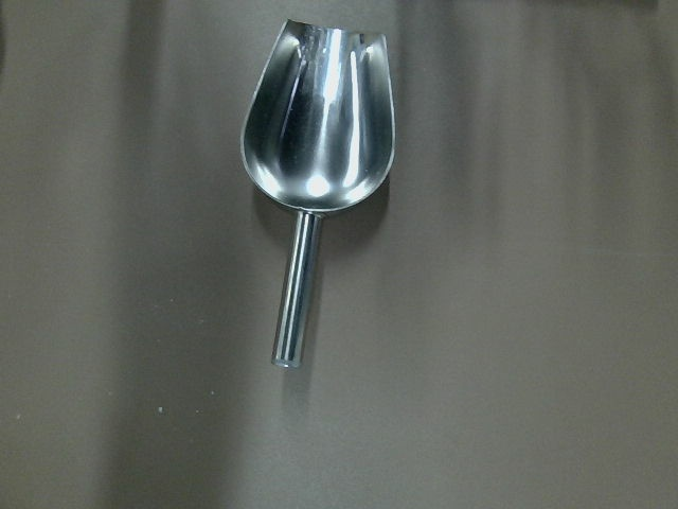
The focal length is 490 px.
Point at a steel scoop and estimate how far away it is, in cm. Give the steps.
Location: (319, 133)
Opposite edges: (283, 366), (335, 27)
Apparent size = √((335 − 283)² + (366 − 27)²) = 343 px
Actual size ≈ 23.1 cm
Distance = focal length × actual size ÷ apparent size = 490 × 23.1 ÷ 343 = 33.0 cm
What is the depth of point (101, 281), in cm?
34.1
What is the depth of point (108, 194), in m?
0.34
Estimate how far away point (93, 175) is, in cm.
34.5
